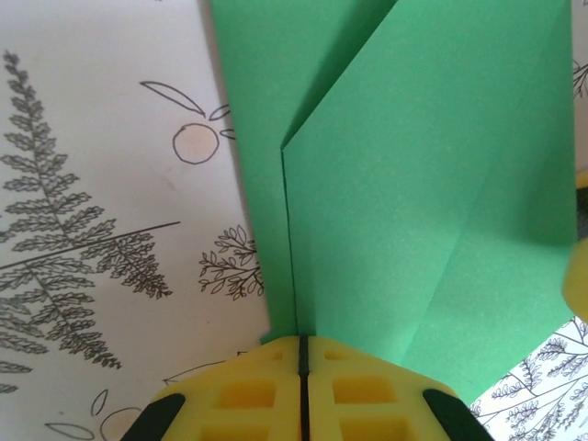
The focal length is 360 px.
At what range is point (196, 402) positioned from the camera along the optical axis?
60 millimetres

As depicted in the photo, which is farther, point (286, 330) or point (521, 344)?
point (521, 344)

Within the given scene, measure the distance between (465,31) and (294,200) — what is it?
52mm

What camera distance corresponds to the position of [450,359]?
0.359 feet

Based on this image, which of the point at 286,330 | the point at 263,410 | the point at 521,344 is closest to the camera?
the point at 263,410

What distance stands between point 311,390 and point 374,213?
4.0cm

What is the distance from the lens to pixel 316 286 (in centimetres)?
8.6

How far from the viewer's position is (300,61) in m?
0.069

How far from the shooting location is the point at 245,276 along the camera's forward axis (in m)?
0.082

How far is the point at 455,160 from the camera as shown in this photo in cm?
8.6

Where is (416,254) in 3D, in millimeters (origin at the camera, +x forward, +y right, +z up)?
(91, 30, -8)

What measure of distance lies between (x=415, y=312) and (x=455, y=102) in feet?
0.180

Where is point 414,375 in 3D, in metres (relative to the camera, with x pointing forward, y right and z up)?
(0.068, 0.023, -0.030)

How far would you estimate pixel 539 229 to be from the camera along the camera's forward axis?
0.328 ft

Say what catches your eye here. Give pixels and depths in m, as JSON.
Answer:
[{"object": "paper", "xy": [414, 184], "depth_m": 0.084}, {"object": "tabletop", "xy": [91, 184], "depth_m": 0.065}]

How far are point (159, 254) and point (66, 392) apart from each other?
1.41 inches

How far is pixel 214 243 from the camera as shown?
0.252 ft

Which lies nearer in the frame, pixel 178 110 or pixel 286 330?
pixel 178 110
